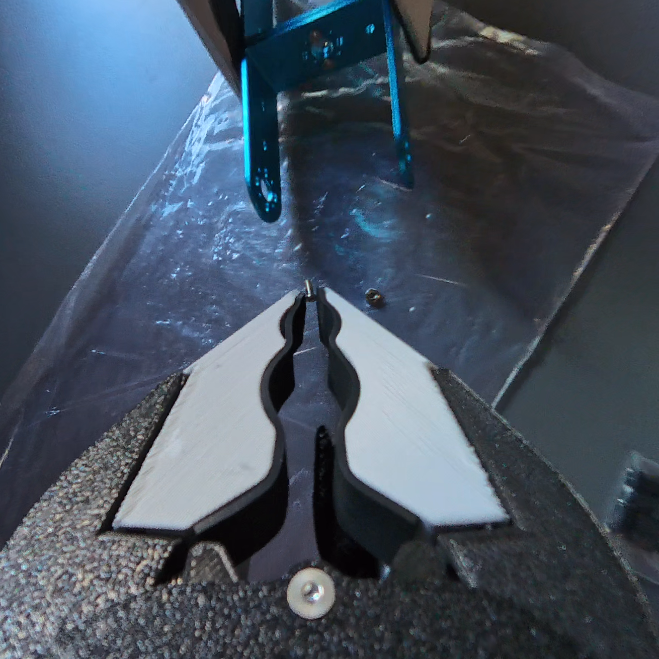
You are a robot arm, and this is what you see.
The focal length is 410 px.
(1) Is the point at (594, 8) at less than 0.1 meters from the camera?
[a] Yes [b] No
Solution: [b] No
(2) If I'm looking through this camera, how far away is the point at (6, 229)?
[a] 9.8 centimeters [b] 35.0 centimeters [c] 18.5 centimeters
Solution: [c] 18.5 centimeters
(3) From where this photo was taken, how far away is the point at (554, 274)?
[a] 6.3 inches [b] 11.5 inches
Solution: [a] 6.3 inches
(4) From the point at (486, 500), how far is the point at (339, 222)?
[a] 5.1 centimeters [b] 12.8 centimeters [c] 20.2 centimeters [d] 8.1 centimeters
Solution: [b] 12.8 centimeters
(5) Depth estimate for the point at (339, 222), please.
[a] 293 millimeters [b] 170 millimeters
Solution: [b] 170 millimeters
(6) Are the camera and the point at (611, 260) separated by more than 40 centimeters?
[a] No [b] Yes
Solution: [a] No
